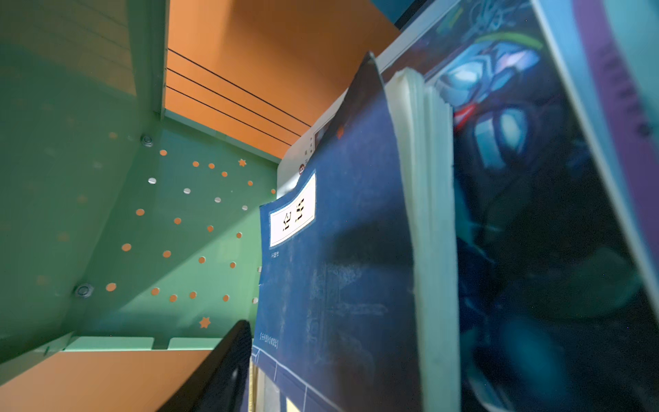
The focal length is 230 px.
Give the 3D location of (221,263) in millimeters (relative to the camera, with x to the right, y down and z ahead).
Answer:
(-101, 60, 234)

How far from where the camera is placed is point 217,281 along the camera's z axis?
0.23 metres

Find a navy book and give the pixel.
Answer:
[339, 267]

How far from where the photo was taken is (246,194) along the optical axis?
0.884 ft

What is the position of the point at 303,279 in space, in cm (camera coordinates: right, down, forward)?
(-1.0, 4.2, 13.0)

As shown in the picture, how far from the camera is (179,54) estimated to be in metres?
0.33

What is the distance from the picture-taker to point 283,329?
0.456ft

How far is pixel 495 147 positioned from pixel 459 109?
27 mm

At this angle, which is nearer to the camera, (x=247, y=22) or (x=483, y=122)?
(x=483, y=122)

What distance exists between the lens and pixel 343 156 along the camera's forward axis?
4.56 inches

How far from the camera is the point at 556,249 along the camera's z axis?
0.216 ft

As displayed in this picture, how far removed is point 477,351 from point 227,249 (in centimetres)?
22.3

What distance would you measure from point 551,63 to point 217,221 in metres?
0.26

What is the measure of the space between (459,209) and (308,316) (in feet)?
0.27

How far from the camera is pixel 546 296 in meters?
0.07

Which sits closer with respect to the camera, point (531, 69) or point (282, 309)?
point (531, 69)

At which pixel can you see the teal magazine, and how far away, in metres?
(517, 179), 0.078 metres

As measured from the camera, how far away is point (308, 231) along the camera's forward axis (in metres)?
0.14

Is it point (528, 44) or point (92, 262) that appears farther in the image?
point (92, 262)
